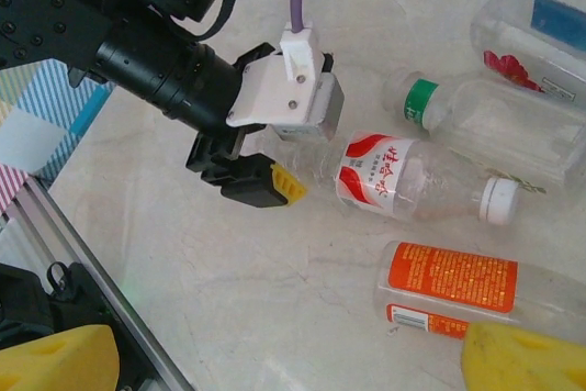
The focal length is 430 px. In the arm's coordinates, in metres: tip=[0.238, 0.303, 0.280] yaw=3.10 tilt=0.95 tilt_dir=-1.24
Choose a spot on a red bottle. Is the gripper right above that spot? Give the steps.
Red bottle: pixel (396, 177)
Spot straight below the gripper: (456, 359)
Offset right in the image ≈ -0.013 m
Offset up in the image ≈ 0.121 m
Image right, in the arm's axes = (cos(yaw), sin(yaw)) = (cos(3.10), sin(3.10)) = (-0.999, 0.042)
Image up, in the arm's axes = (-sin(yaw), cos(yaw)) = (-0.042, -0.999)
Move = offset right × image right + offset up × image up = -0.013 × (-0.999, 0.042) + 0.121 × (-0.042, -0.999) = (0.008, -0.121) m
New position = tip + move = (0.238, 0.303) + (0.008, -0.121) = (0.246, 0.182) m
Distance to move = √(0.008² + (-0.121)²) = 0.121 m
Lined up (within 0.02 m)? 0.121 ≥ 0.02, so no
